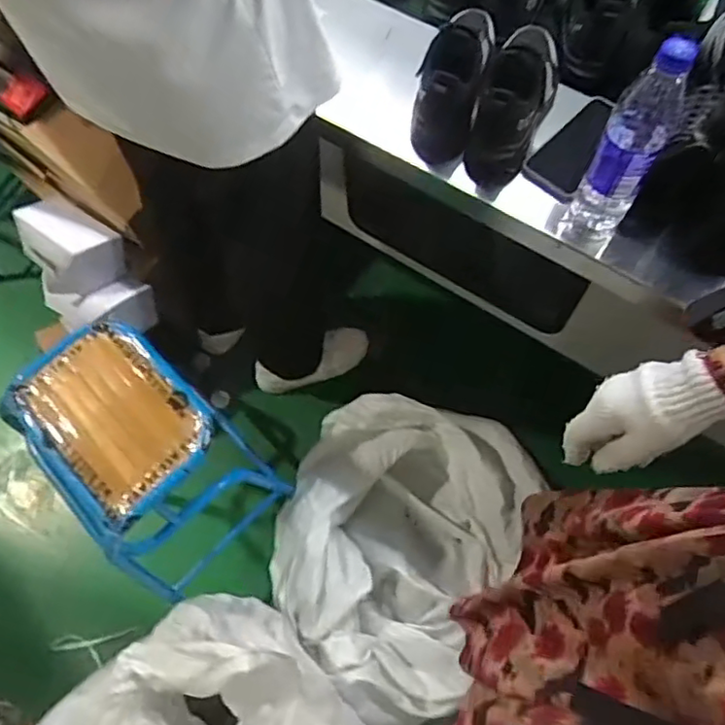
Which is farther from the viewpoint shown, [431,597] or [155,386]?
[431,597]

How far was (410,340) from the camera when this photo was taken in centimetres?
152.4

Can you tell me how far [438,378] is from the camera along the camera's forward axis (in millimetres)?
1557

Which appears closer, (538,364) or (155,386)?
(155,386)

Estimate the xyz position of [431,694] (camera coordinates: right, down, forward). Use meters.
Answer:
(0.123, 0.588, 1.074)

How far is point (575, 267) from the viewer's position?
29.15 inches

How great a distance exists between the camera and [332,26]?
34.95 inches

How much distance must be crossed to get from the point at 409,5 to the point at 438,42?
0.210 metres

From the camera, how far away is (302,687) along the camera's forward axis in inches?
37.23

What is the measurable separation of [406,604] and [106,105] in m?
0.981

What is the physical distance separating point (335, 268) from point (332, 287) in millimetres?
50

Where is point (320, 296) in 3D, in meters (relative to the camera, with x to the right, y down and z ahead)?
(-0.099, -0.154, 1.425)

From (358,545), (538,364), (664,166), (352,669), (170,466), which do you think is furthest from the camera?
(538,364)

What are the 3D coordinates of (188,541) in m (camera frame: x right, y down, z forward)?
(-0.367, 0.377, 1.275)

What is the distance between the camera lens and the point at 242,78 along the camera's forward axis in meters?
0.617

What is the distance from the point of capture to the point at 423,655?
113.0 centimetres

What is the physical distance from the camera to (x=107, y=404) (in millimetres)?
930

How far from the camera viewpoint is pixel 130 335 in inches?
37.27

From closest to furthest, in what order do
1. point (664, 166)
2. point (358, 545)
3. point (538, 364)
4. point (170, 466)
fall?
point (664, 166) < point (170, 466) < point (358, 545) < point (538, 364)

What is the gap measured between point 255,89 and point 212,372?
860mm

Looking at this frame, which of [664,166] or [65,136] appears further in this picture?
[65,136]

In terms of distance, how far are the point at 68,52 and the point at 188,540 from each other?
0.966 m

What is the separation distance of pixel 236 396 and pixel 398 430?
0.402 m
